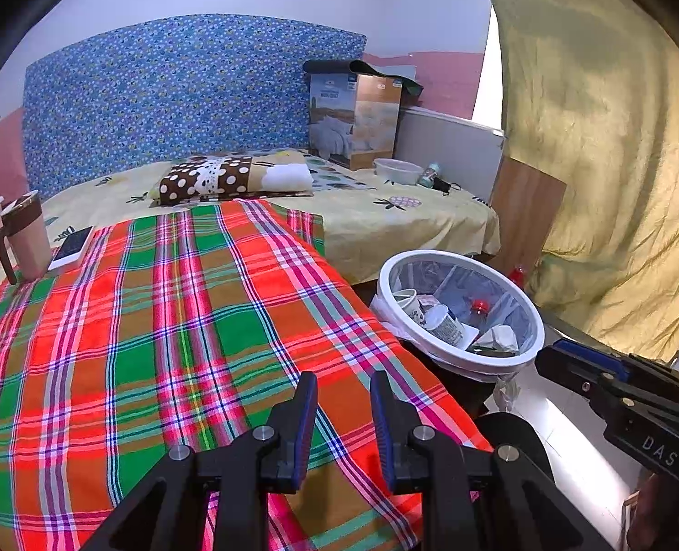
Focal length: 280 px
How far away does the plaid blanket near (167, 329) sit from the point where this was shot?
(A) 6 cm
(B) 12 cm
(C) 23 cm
(C)
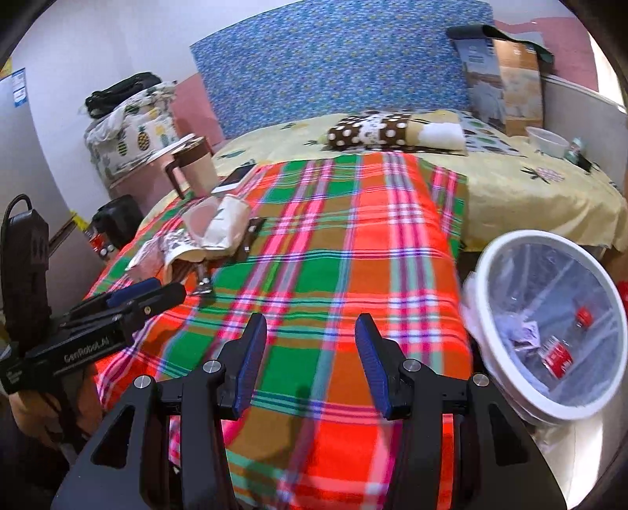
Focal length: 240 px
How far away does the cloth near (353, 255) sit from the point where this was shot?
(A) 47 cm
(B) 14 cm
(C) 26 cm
(C)
